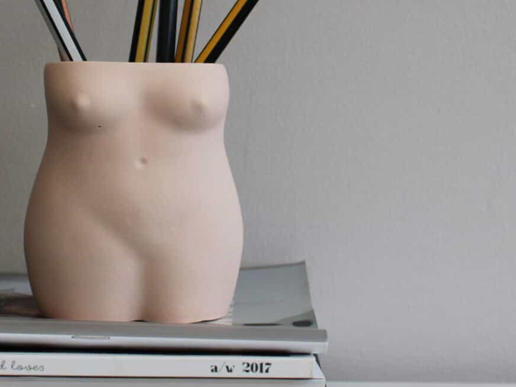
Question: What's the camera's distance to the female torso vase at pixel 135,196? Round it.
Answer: 50 cm

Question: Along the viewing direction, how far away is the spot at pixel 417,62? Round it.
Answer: 61 cm

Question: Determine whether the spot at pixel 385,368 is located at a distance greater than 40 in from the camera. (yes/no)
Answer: no

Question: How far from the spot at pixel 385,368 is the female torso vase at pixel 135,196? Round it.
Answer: 17 cm

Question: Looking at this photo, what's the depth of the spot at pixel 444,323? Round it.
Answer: 61 cm

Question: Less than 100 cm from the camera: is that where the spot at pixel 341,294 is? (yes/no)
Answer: yes

